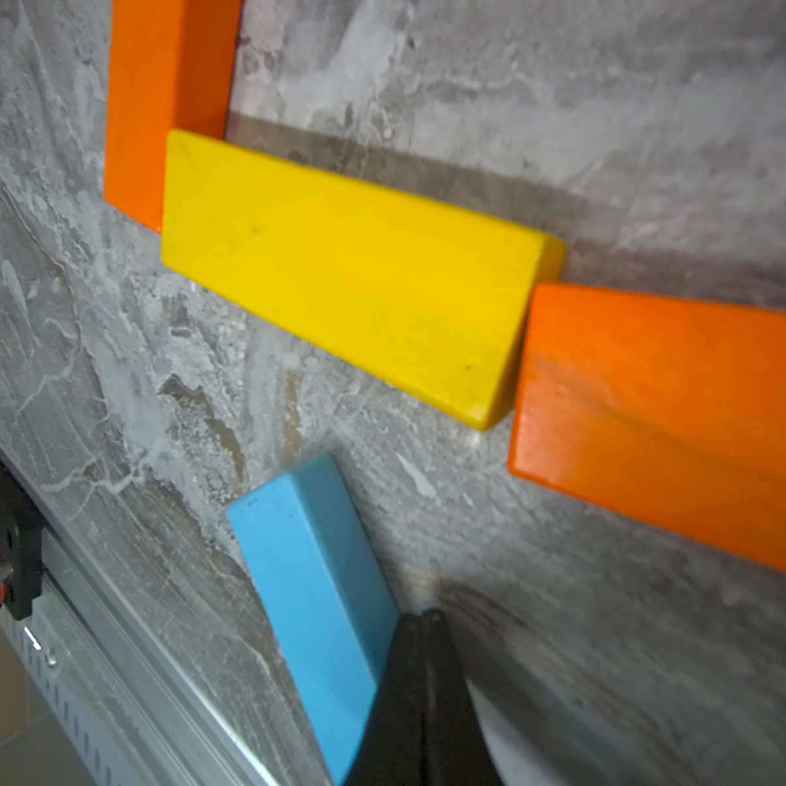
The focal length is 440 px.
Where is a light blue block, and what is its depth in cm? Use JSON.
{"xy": [316, 574], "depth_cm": 9.2}
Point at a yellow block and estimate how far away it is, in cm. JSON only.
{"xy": [394, 276], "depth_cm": 7.3}
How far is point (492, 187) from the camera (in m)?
0.078
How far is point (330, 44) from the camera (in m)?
0.090
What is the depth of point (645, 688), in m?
0.077
